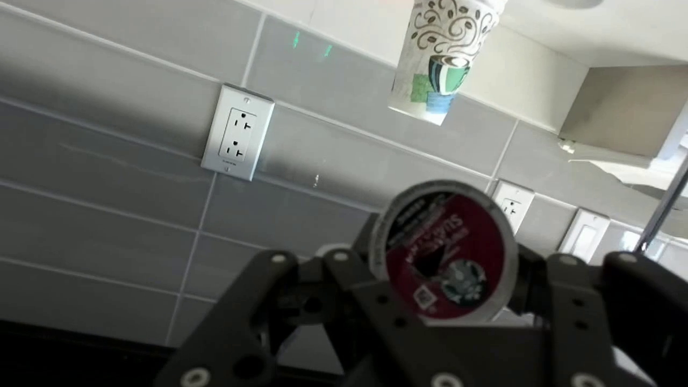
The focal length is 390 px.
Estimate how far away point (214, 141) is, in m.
0.523
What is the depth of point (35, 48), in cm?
45.9
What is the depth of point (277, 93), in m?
0.526
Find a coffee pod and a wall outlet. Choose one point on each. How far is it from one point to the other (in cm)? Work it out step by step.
Coffee pod: pixel (467, 236), depth ≈ 13.6 cm
Wall outlet: pixel (237, 132), depth ≈ 52.6 cm
Gap in the image plane ≈ 21.2 cm
Depth gap = 52.6 - 13.6 = 39.0 cm
Straight-line distance = sqrt(gap in the image plane^2 + depth gap^2) = sqrt(21.2^2 + 39.0^2) = 44.4 cm
